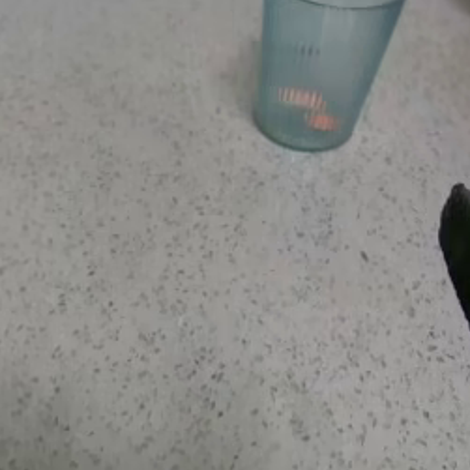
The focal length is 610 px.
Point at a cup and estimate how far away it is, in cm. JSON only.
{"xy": [334, 44], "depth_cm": 34.7}
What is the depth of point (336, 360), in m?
0.30
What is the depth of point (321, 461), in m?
0.27
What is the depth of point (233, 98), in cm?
45.5
